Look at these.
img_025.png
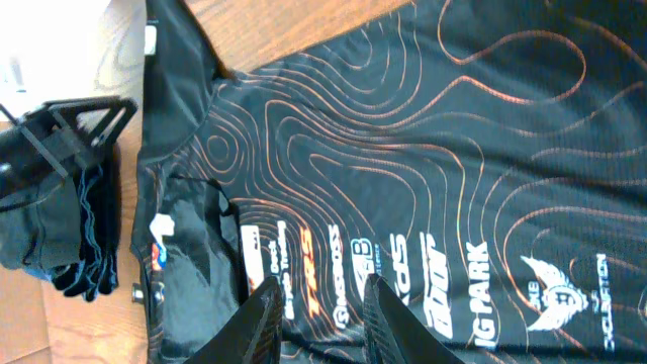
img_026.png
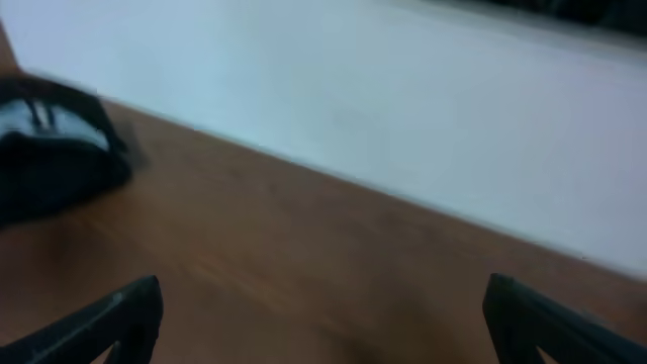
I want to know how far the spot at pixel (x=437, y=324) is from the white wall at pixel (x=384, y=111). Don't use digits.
Thirty-eight centimetres
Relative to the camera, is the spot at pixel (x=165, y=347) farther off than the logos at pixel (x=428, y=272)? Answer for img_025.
Yes
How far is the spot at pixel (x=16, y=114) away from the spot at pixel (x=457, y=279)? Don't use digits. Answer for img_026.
Seventy-six centimetres
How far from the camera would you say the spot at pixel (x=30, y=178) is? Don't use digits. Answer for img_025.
Thirty-three centimetres
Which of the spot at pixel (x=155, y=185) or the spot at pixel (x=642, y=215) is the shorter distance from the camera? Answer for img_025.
The spot at pixel (x=642, y=215)
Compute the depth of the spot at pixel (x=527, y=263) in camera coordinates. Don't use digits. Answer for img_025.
Twenty centimetres
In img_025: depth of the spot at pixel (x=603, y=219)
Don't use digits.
Seventeen centimetres
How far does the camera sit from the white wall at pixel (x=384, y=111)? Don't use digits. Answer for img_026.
Sixty-two centimetres
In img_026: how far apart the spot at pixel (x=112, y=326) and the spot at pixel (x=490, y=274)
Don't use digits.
Sixty-four centimetres
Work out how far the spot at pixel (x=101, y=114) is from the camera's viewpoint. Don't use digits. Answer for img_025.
Thirty-seven centimetres
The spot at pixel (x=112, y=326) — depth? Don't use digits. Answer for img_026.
Seven centimetres
